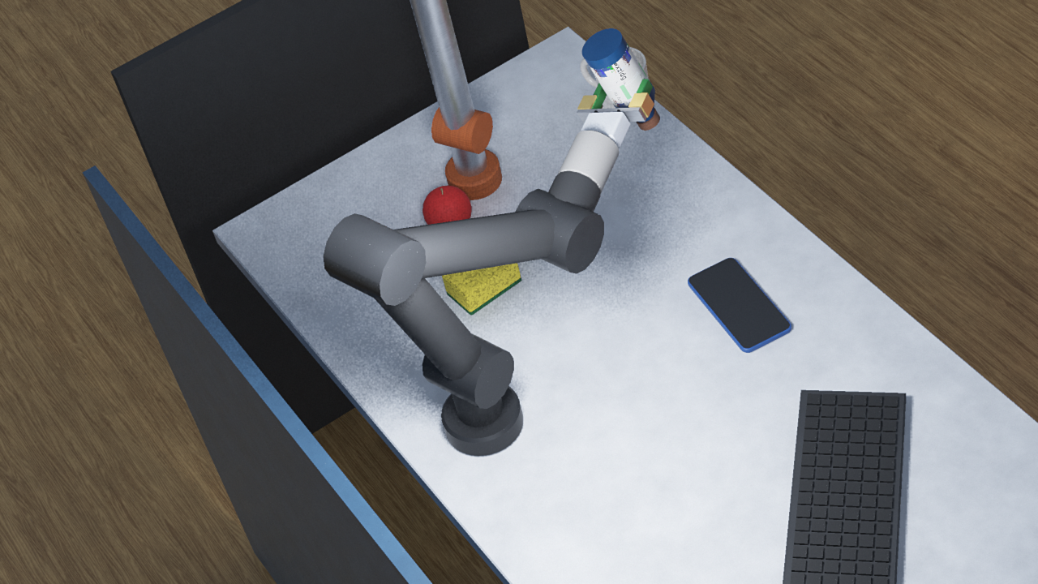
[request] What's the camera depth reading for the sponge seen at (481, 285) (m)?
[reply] 2.68 m
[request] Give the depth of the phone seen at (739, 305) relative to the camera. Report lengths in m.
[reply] 2.63 m
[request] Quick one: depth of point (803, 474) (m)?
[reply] 2.42 m
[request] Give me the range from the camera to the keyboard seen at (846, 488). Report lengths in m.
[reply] 2.40 m
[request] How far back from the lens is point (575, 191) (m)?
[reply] 2.41 m
